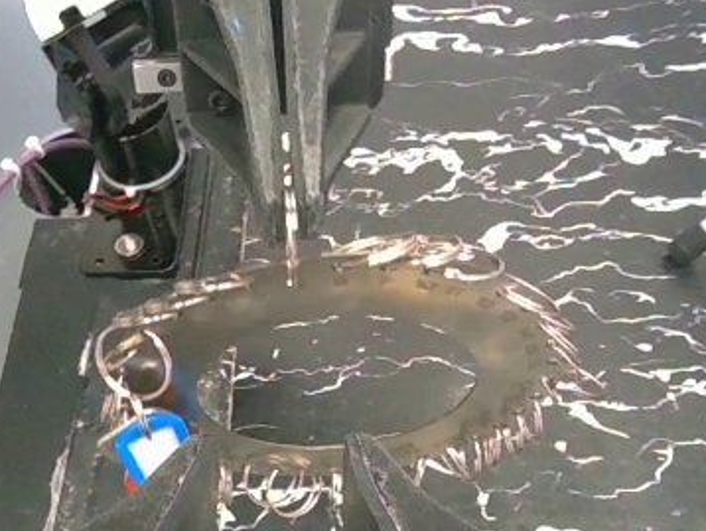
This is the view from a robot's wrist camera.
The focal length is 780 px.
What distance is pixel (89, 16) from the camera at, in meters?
0.458m.
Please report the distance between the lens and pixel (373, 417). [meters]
0.463m.
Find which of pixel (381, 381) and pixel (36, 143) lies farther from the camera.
Pixel (36, 143).
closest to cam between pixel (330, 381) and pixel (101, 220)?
Pixel (330, 381).
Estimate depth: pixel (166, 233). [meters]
0.548m.
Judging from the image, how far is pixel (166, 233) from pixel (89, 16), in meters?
0.154m.
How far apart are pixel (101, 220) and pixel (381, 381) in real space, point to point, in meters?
0.241m.
